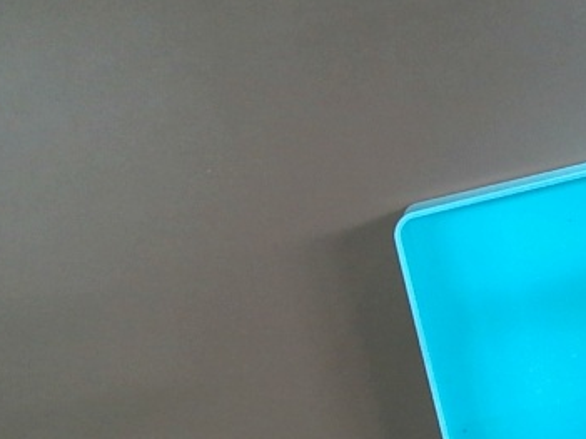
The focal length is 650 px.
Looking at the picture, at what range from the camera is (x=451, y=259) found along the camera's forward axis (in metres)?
0.499

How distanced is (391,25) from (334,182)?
12.3 cm

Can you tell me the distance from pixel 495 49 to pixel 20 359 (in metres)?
0.450

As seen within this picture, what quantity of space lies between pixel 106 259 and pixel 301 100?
19.8cm

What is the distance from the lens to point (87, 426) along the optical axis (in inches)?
21.96

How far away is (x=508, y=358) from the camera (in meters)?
0.507

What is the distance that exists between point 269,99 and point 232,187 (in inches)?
2.86

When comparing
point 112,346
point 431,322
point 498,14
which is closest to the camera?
point 498,14

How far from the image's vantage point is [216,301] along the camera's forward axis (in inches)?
20.76

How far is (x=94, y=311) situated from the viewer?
0.540 m

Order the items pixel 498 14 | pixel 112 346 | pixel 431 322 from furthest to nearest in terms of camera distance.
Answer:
pixel 112 346 > pixel 431 322 > pixel 498 14

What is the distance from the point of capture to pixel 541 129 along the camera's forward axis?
18.75 inches

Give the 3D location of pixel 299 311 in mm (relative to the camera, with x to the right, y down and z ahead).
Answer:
(6, 74, 521)

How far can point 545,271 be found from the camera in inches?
19.37

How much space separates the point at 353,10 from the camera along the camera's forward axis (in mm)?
480

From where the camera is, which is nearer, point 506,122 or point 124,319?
point 506,122

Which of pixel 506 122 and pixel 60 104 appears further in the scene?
pixel 60 104

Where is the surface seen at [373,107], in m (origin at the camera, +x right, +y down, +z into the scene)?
(0.061, -0.084, 0.489)

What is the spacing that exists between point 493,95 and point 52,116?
33.1cm

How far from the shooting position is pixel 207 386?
1.772ft

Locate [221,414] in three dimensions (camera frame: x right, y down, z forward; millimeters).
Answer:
(-59, 164, 543)

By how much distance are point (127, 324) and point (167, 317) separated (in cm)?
3.3

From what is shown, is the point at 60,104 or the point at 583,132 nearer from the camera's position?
the point at 583,132
